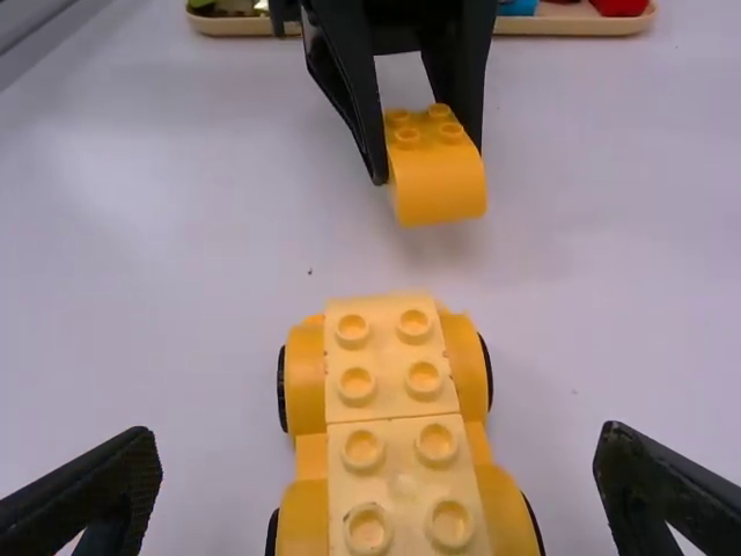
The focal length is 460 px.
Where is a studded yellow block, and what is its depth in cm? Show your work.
Location: (435, 165)
Edges: (389, 169), (479, 158)
Apparent size = sqrt((479 - 389)^2 + (169 - 158)^2) = 91 px
Real size: about 3.2 cm
Depth = focal length * real size / apparent size = 460 * 3.2 / 91 = 16.2 cm
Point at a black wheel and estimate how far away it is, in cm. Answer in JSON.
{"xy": [281, 356], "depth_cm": 13.1}
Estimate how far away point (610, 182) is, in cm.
22.8
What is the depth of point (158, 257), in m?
0.197
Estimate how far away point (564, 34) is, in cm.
34.9
